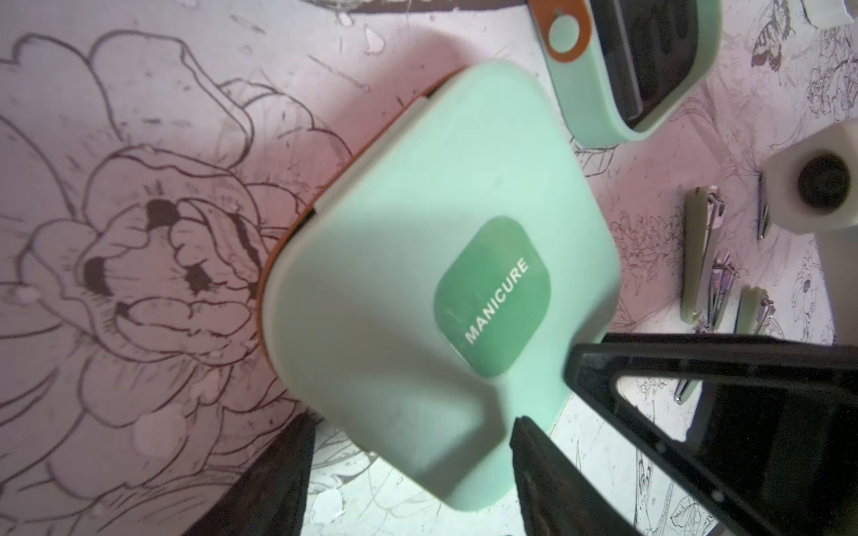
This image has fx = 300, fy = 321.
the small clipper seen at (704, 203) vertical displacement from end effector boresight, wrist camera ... Up 37 millimetres
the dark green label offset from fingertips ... Right 22 millimetres, up 42 millimetres, forward 10 millimetres
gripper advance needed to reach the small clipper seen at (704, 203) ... 112 millimetres
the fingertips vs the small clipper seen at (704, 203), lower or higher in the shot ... Lower
